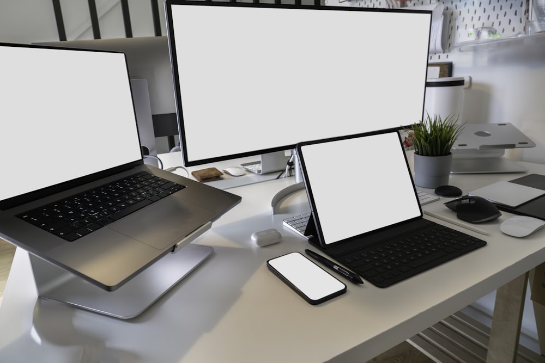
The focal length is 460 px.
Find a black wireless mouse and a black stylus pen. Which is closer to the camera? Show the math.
Black wireless mouse: pixel (473, 209), depth ≈ 97.1 cm
Black stylus pen: pixel (335, 267), depth ≈ 77.9 cm
Depths: 77.9 < 97.1
Closer: black stylus pen
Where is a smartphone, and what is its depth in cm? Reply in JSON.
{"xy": [306, 277], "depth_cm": 76.4}
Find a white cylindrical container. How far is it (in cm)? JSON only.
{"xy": [444, 97], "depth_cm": 143.9}
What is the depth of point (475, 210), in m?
0.967
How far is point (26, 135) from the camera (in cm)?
75.7
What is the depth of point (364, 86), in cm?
112.4
